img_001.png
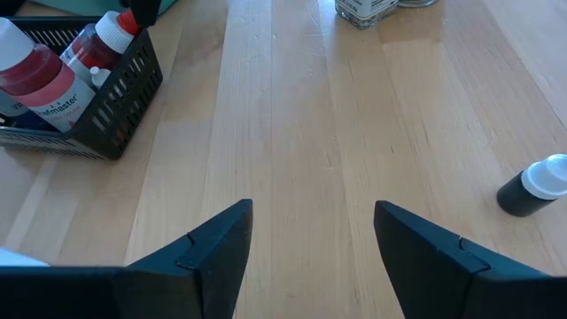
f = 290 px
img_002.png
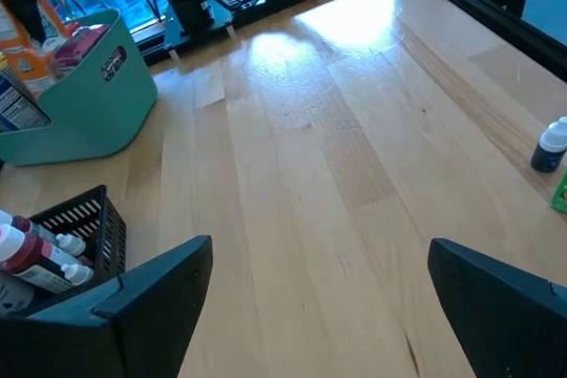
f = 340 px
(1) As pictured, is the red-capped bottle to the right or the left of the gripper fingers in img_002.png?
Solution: left
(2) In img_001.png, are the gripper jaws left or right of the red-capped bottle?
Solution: right
